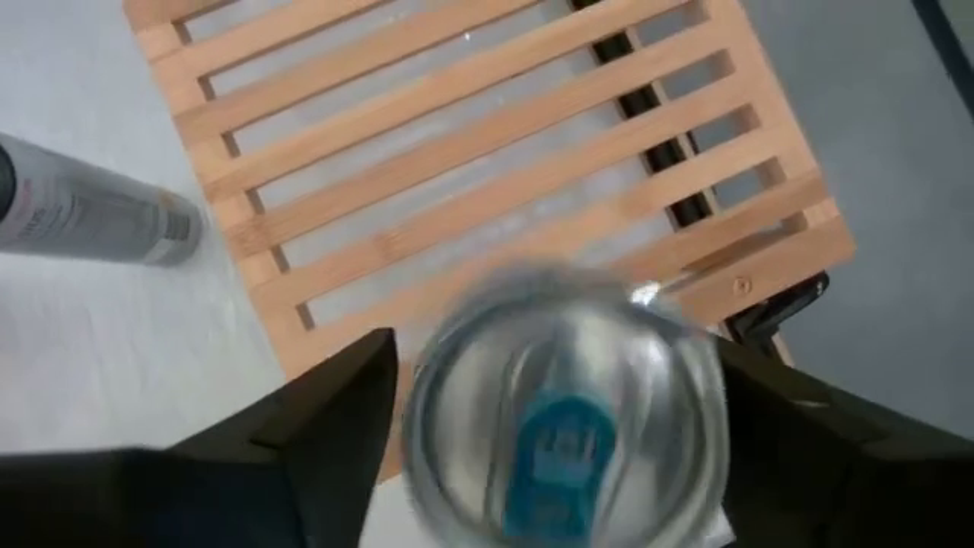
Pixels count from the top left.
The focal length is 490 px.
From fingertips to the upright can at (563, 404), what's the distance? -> Roughly 2.9 cm.
